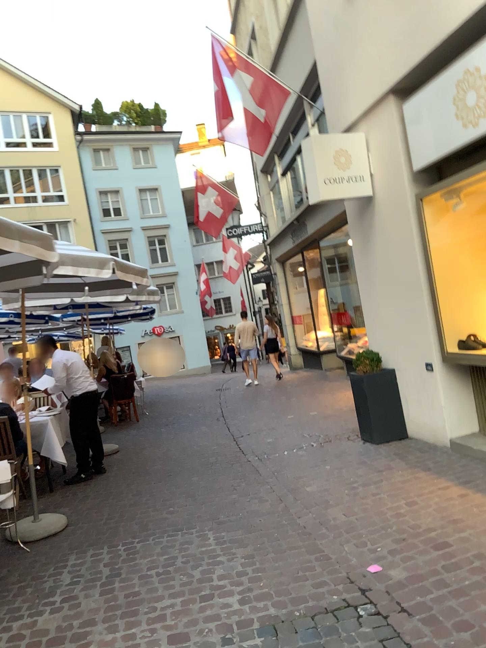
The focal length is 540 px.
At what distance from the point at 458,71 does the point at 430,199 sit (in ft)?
3.59

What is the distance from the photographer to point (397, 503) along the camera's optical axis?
371 cm

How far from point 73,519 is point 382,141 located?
14.0ft

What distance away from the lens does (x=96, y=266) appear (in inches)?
149

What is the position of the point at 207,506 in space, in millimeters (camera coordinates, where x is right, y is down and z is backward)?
(-270, 1493, -4270)

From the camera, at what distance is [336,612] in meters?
2.56

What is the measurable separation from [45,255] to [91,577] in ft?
6.64

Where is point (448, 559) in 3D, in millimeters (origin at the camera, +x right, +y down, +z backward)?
(1088, 1279, -2857)

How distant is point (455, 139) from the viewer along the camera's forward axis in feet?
12.8

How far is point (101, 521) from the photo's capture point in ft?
14.0

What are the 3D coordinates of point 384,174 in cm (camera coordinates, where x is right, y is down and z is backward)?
(132, -131, -500)

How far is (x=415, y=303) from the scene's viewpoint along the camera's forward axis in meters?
4.73

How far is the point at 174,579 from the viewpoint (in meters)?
3.10

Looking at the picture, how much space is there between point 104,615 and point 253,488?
1908mm

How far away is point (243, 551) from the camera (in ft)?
11.0

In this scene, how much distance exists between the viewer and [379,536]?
3.27m

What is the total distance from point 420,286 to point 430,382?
0.84 meters

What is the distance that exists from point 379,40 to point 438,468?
367cm
